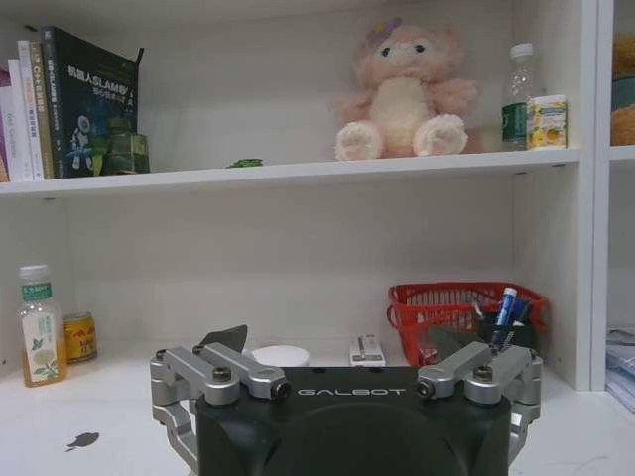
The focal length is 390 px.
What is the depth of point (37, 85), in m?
0.657
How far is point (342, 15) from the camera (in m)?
0.770
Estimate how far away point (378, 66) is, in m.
0.680
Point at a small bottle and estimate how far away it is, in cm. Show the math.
Location: (41, 326)
Edge pixels: (36, 266), (46, 383)
Size in pixels = sqrt((46 - 36)^2 + (383 - 266)^2) = 117 px
Real size ≈ 20.3 cm
Distance from the camera = focal length * real size / size in pixels = 390 * 20.3 / 117 = 67.7 cm
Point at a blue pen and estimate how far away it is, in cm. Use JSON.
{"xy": [504, 303], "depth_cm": 58.4}
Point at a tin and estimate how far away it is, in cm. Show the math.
Location: (77, 336)
Edge pixels: (77, 313), (83, 360)
Size in pixels = sqrt((83 - 77)^2 + (360 - 313)^2) = 47 px
Real size ≈ 9.2 cm
Distance from the camera = focal length * real size / size in pixels = 390 * 9.2 / 47 = 76.3 cm
